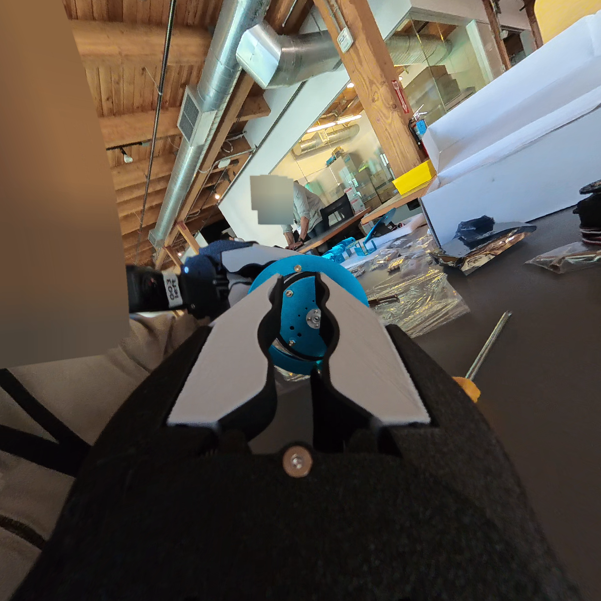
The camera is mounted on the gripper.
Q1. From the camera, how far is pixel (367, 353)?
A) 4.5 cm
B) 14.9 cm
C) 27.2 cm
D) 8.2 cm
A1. D

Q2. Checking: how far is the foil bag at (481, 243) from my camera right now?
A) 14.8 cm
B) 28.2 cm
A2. B

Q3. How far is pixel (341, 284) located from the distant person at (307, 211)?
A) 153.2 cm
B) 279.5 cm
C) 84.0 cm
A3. B

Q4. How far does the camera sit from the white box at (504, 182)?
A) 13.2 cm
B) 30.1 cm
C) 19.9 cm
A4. B

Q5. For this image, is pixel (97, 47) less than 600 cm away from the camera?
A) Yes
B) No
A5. A

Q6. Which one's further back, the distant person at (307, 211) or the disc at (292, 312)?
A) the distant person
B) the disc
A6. A

